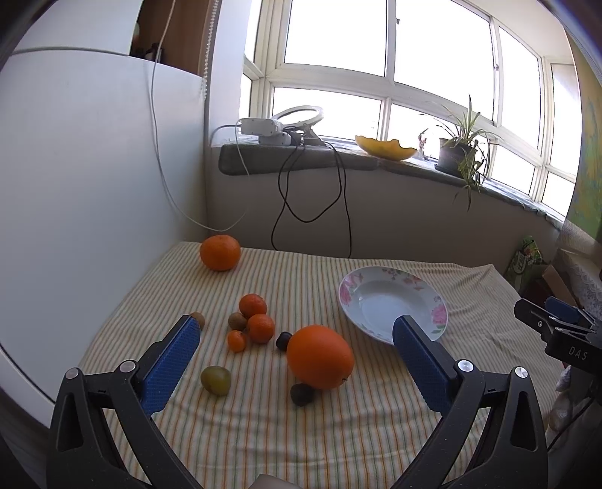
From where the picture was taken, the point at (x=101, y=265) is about 9.5 inches away.
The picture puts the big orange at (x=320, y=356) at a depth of 7.8 inches.
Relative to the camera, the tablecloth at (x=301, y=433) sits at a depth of 6.7 inches.
